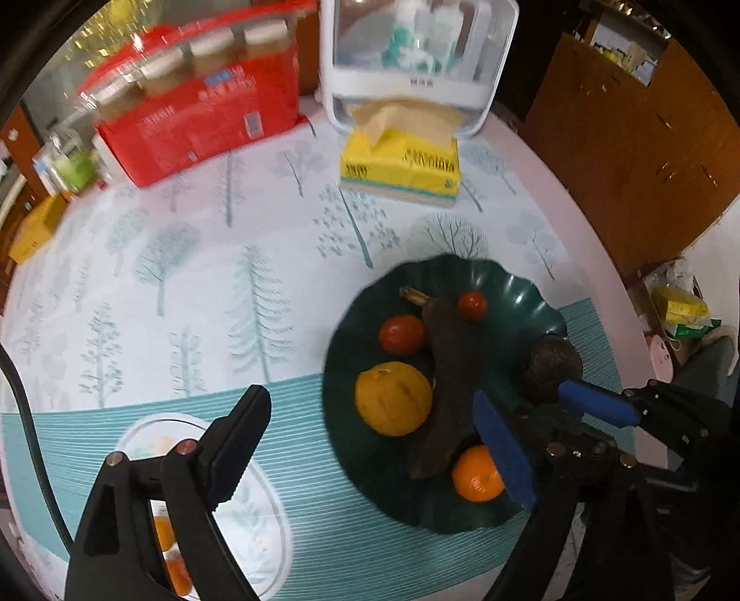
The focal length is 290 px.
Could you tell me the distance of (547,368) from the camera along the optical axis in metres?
0.187

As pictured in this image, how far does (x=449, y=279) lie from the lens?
0.252 metres

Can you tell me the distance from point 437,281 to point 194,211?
30.0 centimetres

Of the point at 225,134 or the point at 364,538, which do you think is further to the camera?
the point at 225,134

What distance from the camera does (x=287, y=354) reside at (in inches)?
9.16

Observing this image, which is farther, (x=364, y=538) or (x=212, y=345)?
(x=212, y=345)

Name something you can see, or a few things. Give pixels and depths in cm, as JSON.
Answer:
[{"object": "white plate", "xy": [277, 522], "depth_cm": 17.5}]

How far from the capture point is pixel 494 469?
0.167 meters

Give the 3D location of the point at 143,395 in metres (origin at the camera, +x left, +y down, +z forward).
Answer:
(0.216, 0.079, 0.202)

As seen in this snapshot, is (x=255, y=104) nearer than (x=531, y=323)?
No

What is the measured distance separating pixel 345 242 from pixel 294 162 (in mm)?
155

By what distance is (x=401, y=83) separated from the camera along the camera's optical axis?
0.273 metres

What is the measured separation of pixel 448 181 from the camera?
0.275 metres

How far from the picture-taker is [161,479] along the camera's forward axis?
0.053 m

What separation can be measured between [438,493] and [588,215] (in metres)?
1.861

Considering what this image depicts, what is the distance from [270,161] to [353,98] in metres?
0.141

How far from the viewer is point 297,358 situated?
0.761 feet

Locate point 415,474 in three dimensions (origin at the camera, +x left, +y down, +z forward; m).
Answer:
(-0.033, 0.115, 0.178)
